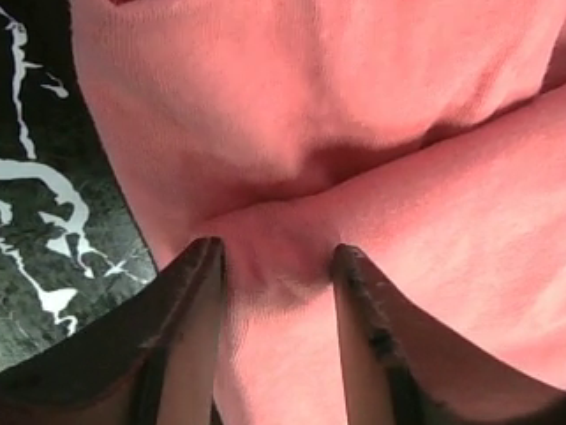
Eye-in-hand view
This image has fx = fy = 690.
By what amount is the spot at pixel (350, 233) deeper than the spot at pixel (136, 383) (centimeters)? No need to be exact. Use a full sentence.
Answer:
The depth of the spot at pixel (350, 233) minus the depth of the spot at pixel (136, 383) comes out to 8cm.
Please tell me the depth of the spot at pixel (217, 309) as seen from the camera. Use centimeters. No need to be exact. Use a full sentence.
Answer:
The photo places the spot at pixel (217, 309) at a depth of 13cm.
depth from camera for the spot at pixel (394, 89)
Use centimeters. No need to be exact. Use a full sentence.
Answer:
In camera coordinates, the spot at pixel (394, 89) has a depth of 14cm.
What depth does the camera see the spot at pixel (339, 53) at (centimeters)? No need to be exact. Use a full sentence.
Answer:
From the viewpoint of this photo, the spot at pixel (339, 53) is 13cm away.
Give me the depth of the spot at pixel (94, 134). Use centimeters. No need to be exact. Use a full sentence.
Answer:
The spot at pixel (94, 134) appears at a camera distance of 14cm.
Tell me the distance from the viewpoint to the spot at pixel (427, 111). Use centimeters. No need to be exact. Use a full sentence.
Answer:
The estimated depth of the spot at pixel (427, 111) from the camera is 15cm.
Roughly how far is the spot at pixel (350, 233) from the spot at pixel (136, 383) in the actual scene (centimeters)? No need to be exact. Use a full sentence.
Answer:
The spot at pixel (136, 383) lies at a distance from the spot at pixel (350, 233) of about 9cm.
